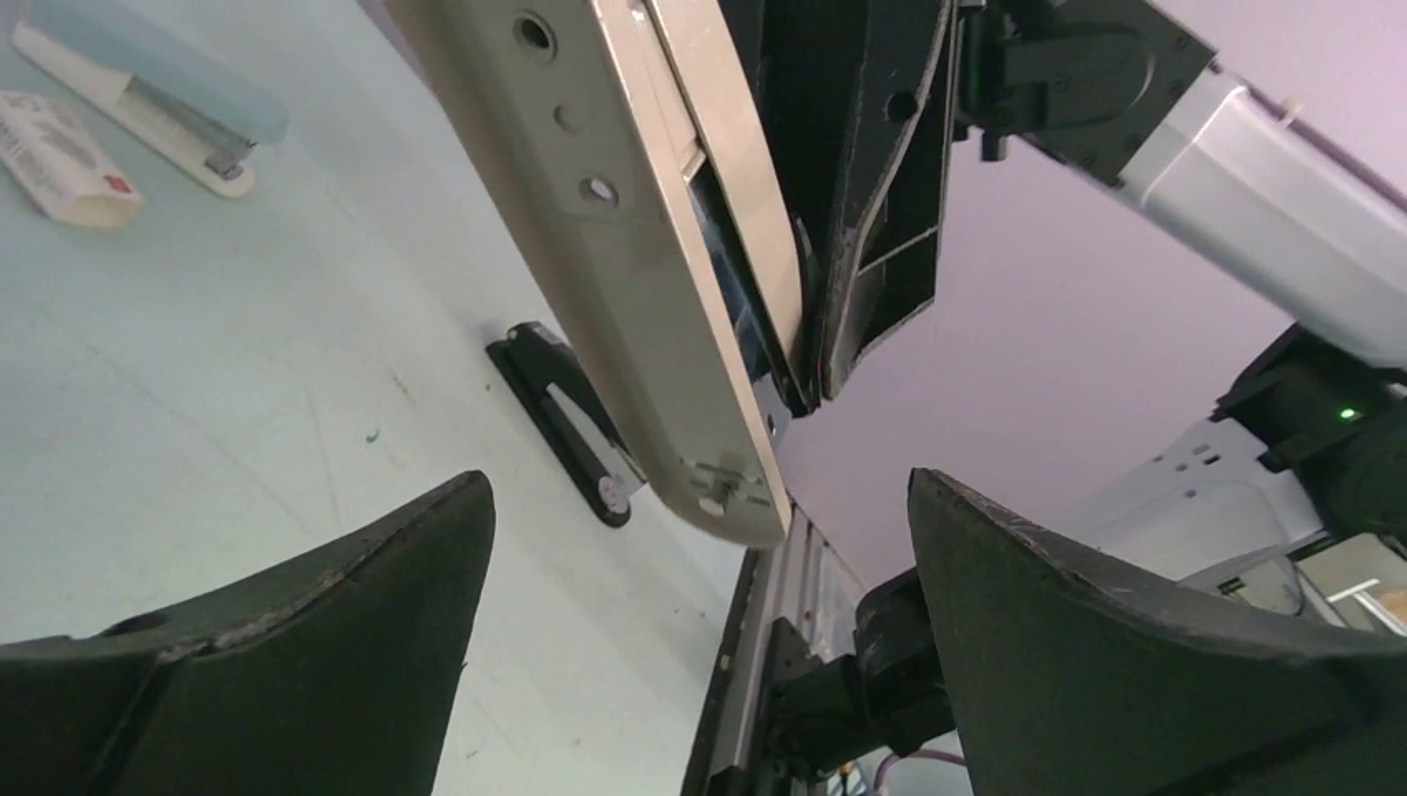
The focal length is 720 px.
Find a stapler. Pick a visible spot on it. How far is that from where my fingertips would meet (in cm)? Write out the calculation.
Where the fingertips would meet: pixel (699, 485), depth ≈ 14.9 cm
Stapler: pixel (183, 103), depth ≈ 34.3 cm
Ahead = object depth - fingertip depth = 34.3 - 14.9 = 19.4 cm
Right of the fingertips ≈ -25.3 cm
Down from the fingertips ≈ -16.2 cm
Total distance = sqrt(ahead^2 + right^2 + down^2) = sqrt(19.4^2 + (-25.3)^2 + (-16.2)^2) = 35.8 cm
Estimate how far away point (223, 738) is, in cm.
6.6
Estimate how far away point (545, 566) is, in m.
0.407
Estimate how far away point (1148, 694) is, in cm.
6.9
